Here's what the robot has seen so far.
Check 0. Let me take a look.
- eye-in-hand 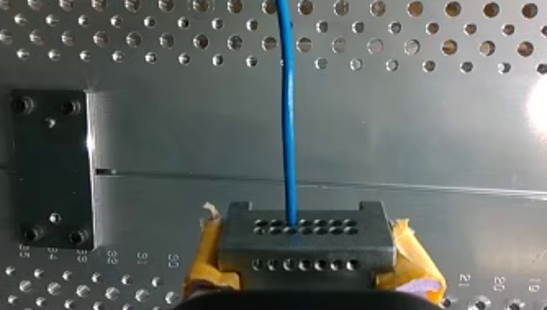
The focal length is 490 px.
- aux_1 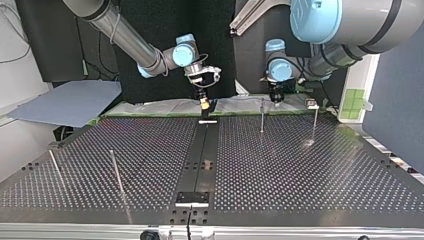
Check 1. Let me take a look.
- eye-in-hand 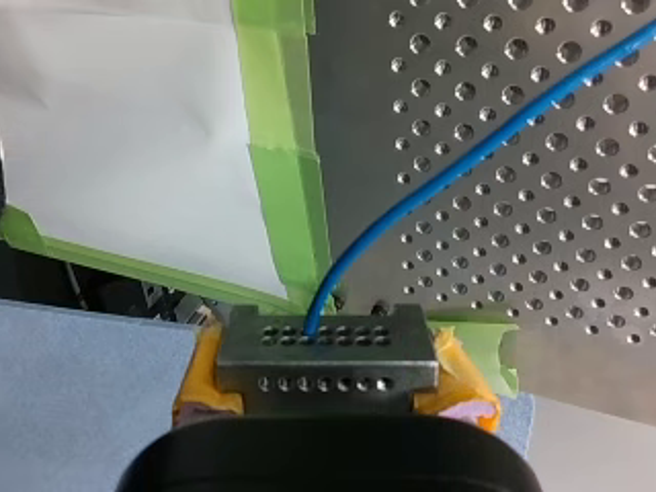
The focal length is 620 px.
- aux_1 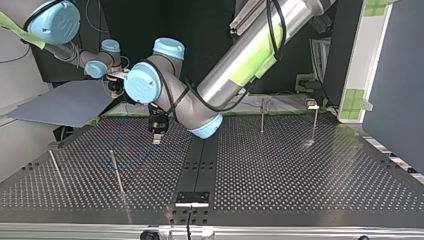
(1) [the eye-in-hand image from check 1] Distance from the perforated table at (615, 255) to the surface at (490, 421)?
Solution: 206 mm
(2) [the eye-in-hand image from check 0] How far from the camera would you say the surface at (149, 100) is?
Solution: 300 mm
